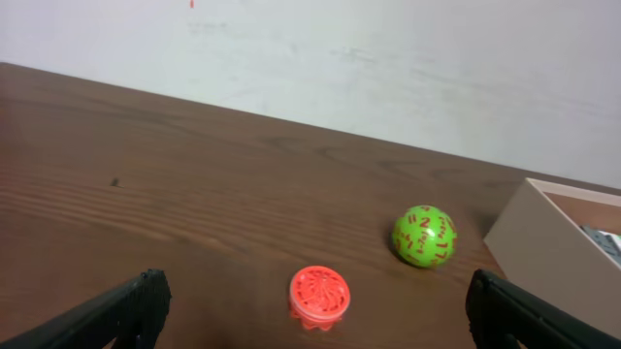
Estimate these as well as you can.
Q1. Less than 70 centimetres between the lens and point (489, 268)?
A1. yes

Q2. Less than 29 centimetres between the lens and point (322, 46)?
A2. no

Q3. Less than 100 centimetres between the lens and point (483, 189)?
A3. yes

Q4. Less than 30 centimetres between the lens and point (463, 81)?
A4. no

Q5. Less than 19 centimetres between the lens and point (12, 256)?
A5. no

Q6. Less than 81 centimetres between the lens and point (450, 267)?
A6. yes

